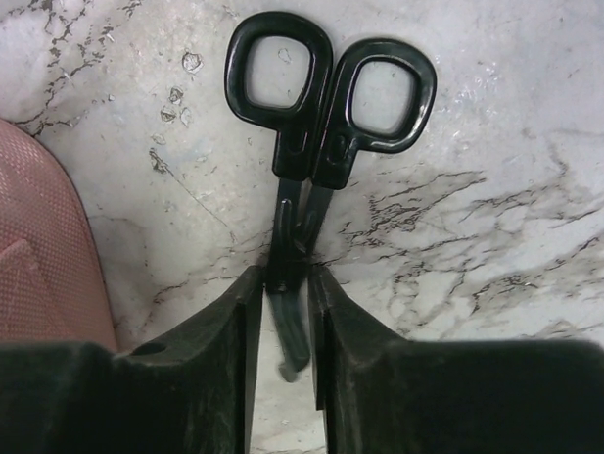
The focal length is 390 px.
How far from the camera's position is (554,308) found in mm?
153

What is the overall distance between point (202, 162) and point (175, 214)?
0.024 meters

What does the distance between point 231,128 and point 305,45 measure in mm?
35

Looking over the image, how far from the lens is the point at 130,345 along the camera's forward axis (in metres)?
0.175

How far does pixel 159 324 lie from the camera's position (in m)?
0.167

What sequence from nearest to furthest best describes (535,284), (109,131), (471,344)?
(471,344) < (109,131) < (535,284)

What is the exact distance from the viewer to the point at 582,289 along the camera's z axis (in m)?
0.148

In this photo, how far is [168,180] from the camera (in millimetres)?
135

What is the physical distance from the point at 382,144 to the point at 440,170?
0.023 m

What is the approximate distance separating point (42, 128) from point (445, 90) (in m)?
0.132

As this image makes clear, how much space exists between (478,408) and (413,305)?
130 millimetres

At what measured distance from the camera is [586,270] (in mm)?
144

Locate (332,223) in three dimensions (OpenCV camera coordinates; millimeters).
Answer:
(11, -1, 140)

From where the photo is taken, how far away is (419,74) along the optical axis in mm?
113

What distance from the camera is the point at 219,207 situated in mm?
139

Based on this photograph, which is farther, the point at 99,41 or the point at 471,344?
the point at 99,41

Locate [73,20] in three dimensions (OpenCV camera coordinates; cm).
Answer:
(-6.7, -6.1, 11.2)

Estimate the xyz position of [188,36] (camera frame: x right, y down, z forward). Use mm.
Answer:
(-34, -56, 113)

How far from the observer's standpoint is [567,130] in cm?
12.0

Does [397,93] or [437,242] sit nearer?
[397,93]

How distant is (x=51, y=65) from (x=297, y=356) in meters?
0.139

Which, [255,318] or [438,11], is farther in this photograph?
[255,318]

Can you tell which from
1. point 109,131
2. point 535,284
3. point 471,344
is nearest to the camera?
point 471,344
